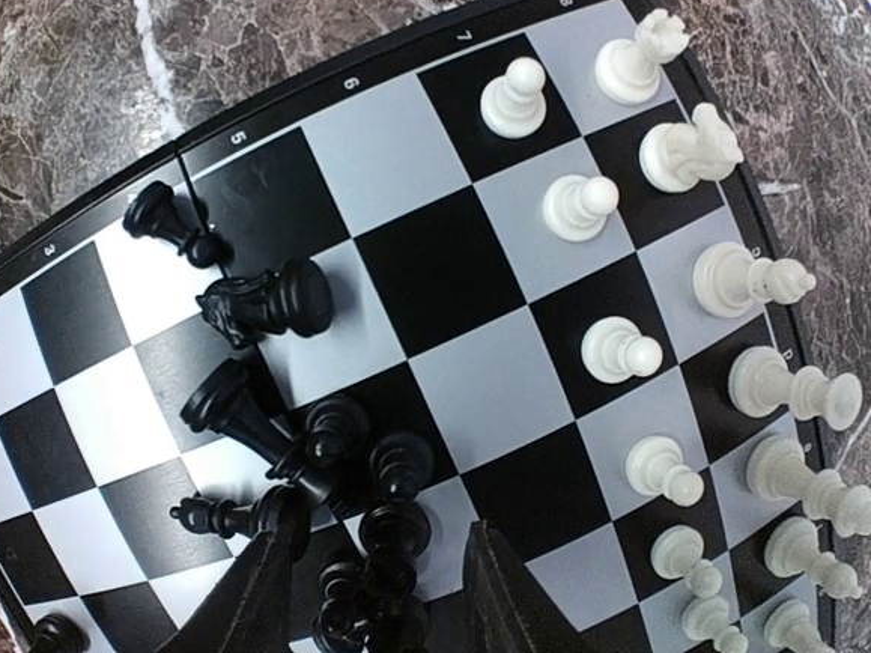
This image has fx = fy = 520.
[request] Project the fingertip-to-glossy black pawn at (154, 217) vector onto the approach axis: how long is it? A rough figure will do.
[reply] around 5 centimeters
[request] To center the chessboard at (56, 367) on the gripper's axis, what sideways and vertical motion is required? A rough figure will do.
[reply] 9 centimeters to the left; 1 centimeter up
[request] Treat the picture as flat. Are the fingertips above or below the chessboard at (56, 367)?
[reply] below
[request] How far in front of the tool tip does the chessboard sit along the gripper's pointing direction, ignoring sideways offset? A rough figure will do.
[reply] around 4 centimeters
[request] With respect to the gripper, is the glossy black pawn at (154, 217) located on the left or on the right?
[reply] left
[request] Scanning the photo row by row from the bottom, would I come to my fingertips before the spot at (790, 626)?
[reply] no
